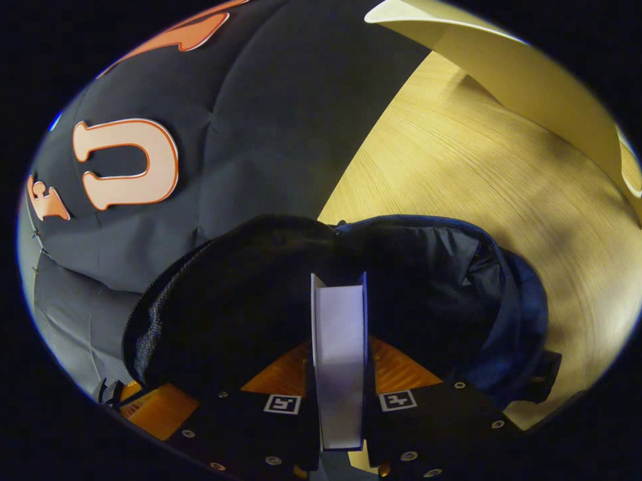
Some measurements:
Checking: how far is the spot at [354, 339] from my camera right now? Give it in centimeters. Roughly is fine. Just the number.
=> 11
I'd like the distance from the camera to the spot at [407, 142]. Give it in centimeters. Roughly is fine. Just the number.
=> 29
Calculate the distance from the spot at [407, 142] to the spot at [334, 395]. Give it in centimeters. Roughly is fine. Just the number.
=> 37
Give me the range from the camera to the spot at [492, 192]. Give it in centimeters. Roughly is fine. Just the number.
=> 16
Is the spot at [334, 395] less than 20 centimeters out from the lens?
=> Yes
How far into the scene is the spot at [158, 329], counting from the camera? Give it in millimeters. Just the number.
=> 75
